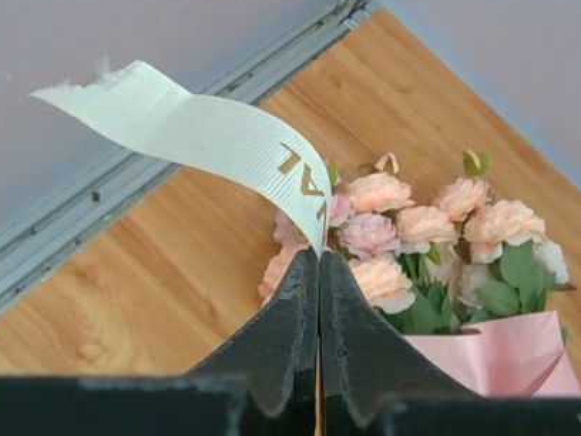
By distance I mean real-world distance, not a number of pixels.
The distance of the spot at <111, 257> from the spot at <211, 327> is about 101 mm.
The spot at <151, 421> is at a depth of 34 mm.
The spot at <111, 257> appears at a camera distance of 523 mm.
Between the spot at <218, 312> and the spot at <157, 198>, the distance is 116 mm.
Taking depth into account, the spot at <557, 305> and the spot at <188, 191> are 419 mm apart.
